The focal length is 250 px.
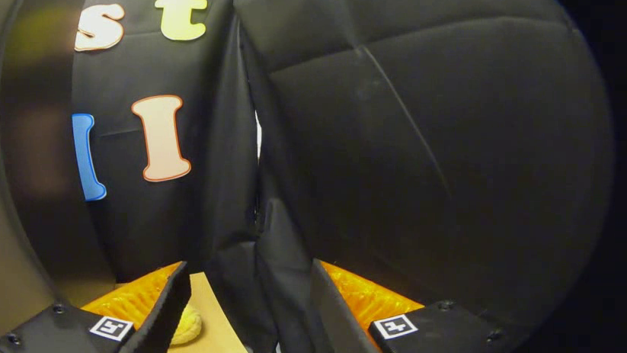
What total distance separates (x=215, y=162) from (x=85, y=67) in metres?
0.582

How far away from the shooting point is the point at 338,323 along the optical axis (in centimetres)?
9.4

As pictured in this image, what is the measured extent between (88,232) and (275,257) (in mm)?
633

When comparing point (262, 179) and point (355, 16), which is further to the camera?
point (262, 179)

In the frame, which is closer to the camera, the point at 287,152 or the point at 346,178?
the point at 346,178

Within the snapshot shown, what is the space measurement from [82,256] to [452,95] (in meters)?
0.700

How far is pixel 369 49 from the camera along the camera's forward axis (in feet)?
0.988

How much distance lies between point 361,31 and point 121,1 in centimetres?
84.3

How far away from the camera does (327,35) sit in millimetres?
360

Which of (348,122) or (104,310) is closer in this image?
(104,310)

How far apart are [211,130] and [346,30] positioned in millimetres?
602

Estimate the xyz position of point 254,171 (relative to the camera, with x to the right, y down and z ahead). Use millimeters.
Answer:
(-207, -21, 837)

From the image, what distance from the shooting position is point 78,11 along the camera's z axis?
0.223 metres

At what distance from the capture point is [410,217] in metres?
0.328

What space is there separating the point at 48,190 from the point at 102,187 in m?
0.330

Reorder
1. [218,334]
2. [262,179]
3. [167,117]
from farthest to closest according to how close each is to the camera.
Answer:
[262,179], [167,117], [218,334]

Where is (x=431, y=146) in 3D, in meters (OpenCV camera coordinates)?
(0.146, -0.037, 0.272)

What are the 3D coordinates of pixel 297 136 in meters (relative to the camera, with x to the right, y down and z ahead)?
(-0.035, -0.105, 0.554)

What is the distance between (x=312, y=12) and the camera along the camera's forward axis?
1.202ft

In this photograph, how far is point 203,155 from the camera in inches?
29.65

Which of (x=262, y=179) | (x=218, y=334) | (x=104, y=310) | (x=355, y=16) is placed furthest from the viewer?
(x=262, y=179)

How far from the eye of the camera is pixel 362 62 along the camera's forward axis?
32.1cm

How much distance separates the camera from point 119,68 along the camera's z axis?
0.499 metres
